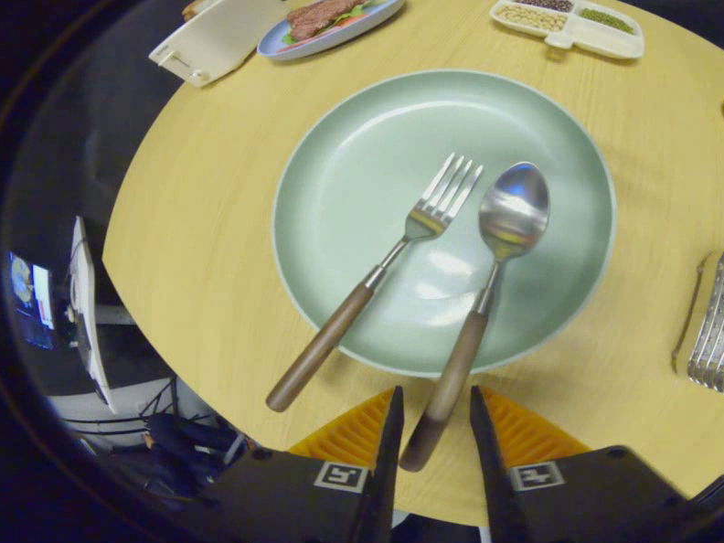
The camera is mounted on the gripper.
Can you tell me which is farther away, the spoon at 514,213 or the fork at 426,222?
fork
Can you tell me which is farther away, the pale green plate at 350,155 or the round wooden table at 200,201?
round wooden table
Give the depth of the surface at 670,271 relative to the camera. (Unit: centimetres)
9.9
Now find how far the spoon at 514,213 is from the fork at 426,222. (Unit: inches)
1.9
